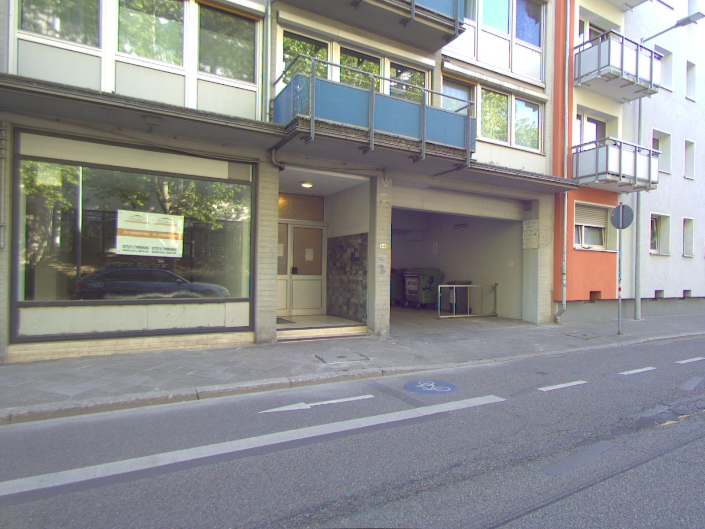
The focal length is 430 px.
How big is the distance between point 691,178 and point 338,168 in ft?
47.3

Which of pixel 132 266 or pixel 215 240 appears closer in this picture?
pixel 215 240

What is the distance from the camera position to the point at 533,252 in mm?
11921

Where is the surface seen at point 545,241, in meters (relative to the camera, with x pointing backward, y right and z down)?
(-12.04, 5.47, -0.64)

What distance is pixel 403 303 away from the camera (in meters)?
15.9

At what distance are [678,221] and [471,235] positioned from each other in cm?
804

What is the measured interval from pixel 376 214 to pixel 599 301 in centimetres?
844

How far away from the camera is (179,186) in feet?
29.5

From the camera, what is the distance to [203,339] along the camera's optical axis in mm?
7891

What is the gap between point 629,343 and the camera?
925cm

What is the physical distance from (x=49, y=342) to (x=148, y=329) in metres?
1.35

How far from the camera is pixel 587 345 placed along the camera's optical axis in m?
8.98

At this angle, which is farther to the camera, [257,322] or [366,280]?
[366,280]

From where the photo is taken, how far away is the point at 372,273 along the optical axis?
9.45m

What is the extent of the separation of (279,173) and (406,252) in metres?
9.07

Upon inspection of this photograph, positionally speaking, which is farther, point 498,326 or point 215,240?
point 215,240

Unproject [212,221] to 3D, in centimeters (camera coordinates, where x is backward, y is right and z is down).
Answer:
(-1186, -374, -112)

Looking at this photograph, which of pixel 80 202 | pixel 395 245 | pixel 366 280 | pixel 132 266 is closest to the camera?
pixel 366 280

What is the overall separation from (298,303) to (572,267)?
7.92 meters

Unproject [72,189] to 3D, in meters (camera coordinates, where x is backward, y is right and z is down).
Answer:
(-12.22, -7.61, -1.96)

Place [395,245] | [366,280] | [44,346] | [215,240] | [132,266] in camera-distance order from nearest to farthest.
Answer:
1. [44,346]
2. [366,280]
3. [215,240]
4. [395,245]
5. [132,266]

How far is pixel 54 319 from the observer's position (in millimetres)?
6899

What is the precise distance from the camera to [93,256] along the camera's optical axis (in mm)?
19236
